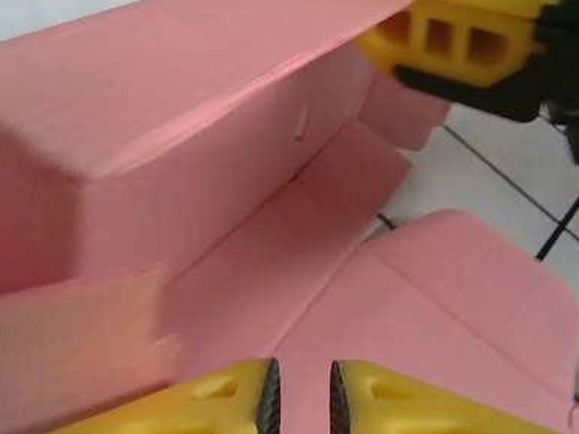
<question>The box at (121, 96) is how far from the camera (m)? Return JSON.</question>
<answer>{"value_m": 0.079}</answer>
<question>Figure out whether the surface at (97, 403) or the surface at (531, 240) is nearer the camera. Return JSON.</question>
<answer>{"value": "surface at (97, 403)"}</answer>
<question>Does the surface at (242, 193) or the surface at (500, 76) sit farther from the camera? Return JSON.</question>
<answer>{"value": "surface at (242, 193)"}</answer>
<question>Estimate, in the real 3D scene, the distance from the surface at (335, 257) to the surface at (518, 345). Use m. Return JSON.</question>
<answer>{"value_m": 0.080}</answer>
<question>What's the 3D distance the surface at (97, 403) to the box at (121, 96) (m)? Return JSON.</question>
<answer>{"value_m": 0.039}</answer>
